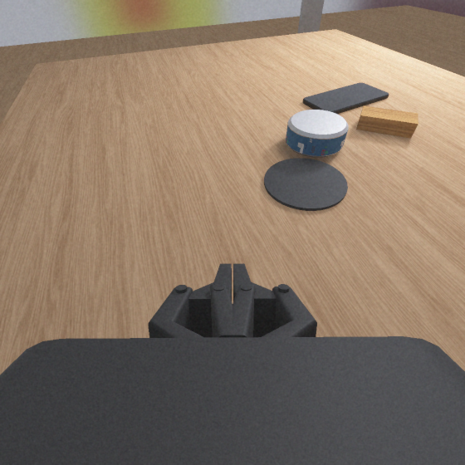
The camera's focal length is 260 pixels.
- If I want the fingers aimed exactly at the can, how do I shift them without going forward in millimetres?
- right: 114 millimetres and up: 88 millimetres
- How far does the hand have to reach forward to get level with the can in millimetres?
- about 254 millimetres
- How far laterally do the gripper fingers have to travel to be aligned with the block in millimetres?
- right: 239 millimetres
- Horizontal and vertical move so the jaws point at the coaster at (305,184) in millimetres?
- right: 93 millimetres and up: 25 millimetres
- Is it the point at (111,254) or the point at (29,208) that's closer to the gripper fingers?
- the point at (111,254)
- State the lateral offset of the point at (218,148) with respect to the gripper tips. Answer in millimetres.
- left: 20 millimetres
